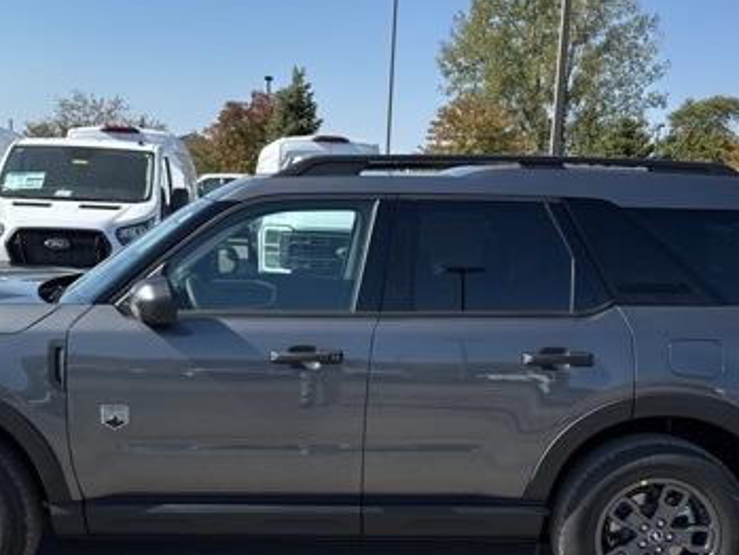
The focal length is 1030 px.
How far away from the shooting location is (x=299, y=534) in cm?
408

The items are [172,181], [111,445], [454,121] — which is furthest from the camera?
[454,121]

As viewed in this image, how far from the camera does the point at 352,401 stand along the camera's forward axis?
3964mm

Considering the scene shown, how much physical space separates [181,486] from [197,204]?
3.77ft

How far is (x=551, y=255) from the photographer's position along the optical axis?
418cm

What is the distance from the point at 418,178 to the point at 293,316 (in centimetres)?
77

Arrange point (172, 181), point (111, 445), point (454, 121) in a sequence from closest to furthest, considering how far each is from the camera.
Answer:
point (111, 445)
point (172, 181)
point (454, 121)

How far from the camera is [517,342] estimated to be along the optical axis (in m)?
4.02

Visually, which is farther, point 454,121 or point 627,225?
point 454,121

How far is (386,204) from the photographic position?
4176mm

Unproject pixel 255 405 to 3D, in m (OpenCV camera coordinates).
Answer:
(-0.44, 0.49, 3.94)

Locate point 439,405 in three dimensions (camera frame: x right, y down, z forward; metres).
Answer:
(0.27, 0.50, 3.98)

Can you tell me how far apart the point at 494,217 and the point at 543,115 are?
4633 cm

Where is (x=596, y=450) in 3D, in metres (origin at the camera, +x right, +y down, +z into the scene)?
(0.92, 0.70, 4.13)

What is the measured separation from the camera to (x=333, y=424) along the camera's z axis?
3969mm

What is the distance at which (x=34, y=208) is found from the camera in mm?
10862

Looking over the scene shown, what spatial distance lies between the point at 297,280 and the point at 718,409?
1.76 m

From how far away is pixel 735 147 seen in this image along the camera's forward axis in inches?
2030

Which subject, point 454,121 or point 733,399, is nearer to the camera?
point 733,399

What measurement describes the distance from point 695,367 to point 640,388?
0.24 m

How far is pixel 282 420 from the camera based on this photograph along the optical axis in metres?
3.95

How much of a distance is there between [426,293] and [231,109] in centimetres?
4932

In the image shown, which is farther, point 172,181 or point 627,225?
point 172,181
